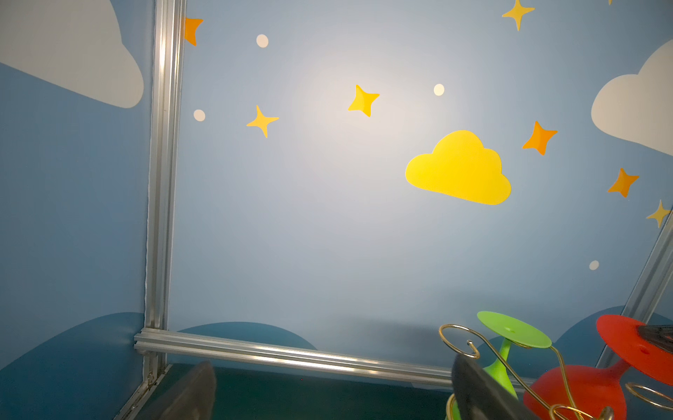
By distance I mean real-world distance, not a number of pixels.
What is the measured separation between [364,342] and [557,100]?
650 mm

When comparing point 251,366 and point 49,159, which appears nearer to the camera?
point 49,159

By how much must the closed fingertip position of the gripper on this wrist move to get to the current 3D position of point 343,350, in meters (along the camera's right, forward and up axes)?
(0.030, 0.495, -0.221)

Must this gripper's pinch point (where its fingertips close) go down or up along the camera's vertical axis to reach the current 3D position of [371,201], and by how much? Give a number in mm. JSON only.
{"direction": "up", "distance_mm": 114}

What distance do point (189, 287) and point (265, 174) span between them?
0.936 feet

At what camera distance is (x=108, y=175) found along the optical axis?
363 millimetres

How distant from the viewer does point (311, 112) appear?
0.458 meters

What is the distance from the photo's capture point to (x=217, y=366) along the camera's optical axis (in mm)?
530

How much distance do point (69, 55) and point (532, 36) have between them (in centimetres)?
74.0

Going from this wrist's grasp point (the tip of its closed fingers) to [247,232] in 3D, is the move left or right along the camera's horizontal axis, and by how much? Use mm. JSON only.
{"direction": "left", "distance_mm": 177}

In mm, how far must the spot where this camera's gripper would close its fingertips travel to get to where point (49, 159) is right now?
406

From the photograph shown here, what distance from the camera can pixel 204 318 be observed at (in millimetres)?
538

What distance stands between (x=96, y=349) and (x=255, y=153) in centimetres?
40.9

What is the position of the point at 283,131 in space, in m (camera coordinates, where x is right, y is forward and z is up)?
(-0.094, 0.463, 0.186)

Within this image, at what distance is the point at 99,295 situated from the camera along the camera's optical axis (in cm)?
38.3

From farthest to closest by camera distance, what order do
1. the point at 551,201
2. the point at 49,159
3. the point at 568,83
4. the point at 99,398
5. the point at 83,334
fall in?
1. the point at 551,201
2. the point at 568,83
3. the point at 99,398
4. the point at 83,334
5. the point at 49,159

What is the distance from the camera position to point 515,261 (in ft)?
1.894

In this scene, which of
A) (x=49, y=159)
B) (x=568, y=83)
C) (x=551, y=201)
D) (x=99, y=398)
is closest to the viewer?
(x=49, y=159)

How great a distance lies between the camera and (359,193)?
502mm

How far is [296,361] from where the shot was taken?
527 mm

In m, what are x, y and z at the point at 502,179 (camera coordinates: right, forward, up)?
(0.379, 0.524, 0.112)

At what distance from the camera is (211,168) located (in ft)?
1.534

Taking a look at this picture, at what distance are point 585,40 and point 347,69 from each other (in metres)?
0.476

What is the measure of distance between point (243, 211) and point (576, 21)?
29.20 inches

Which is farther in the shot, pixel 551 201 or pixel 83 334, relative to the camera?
pixel 551 201

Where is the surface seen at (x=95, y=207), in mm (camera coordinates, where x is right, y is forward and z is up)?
(-350, 352, 37)
